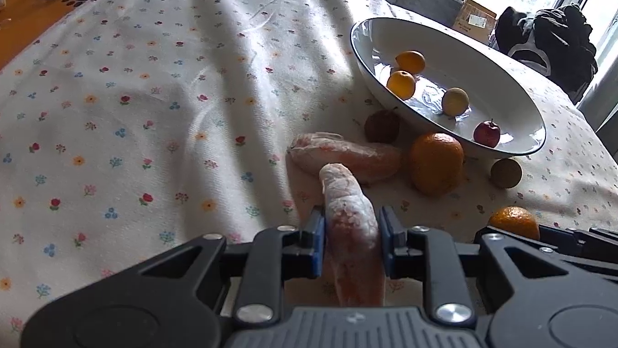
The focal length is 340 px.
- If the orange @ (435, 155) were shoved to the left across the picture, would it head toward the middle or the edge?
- the middle
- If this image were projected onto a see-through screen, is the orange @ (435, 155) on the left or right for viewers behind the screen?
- left
